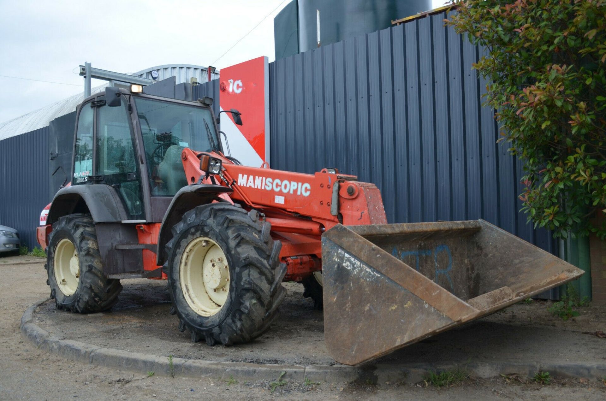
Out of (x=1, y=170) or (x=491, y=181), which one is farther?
(x=1, y=170)

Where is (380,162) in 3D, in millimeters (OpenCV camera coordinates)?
(1143, -566, 7801)

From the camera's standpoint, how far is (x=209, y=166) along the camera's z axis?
17.7 feet

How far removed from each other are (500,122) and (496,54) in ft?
4.30

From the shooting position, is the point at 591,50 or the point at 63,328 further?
the point at 63,328

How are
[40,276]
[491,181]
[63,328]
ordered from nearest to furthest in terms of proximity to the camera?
[63,328], [491,181], [40,276]

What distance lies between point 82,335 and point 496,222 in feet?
16.3

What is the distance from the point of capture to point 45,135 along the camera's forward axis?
14906 millimetres

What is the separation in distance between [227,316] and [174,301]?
73 centimetres

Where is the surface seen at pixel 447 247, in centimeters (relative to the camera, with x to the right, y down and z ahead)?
(137, 44, 504)

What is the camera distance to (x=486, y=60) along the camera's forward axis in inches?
215

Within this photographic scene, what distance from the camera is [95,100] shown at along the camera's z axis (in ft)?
21.7

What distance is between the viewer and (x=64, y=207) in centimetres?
705

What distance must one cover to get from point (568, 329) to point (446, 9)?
4.36m

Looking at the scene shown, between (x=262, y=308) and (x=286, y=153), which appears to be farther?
(x=286, y=153)

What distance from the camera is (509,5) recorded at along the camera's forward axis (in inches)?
197

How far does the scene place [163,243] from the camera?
5.42 m

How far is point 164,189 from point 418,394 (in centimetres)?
370

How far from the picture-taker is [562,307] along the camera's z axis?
579cm

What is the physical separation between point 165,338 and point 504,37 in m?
4.44

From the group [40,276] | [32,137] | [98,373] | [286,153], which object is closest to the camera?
[98,373]

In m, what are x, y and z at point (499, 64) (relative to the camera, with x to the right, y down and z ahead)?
(2.03, -1.41, 5.50)

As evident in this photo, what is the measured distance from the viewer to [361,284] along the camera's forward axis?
3.62 m
